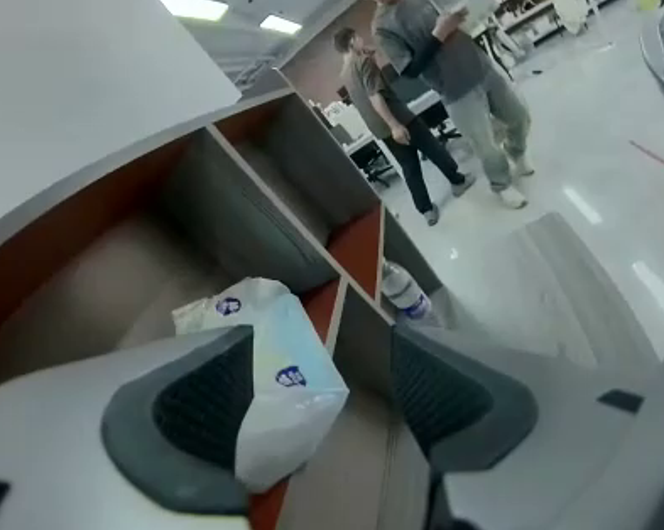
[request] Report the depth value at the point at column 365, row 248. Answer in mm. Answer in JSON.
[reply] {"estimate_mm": 410}
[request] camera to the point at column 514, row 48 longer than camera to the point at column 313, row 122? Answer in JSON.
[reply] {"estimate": true}
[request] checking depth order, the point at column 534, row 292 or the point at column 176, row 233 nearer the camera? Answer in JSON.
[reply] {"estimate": "point at column 176, row 233"}
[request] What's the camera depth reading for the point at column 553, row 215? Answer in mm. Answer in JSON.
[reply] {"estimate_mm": 491}
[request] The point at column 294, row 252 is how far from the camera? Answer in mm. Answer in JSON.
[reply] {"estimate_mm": 266}
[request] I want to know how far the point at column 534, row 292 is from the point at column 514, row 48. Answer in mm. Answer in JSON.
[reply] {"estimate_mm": 4212}
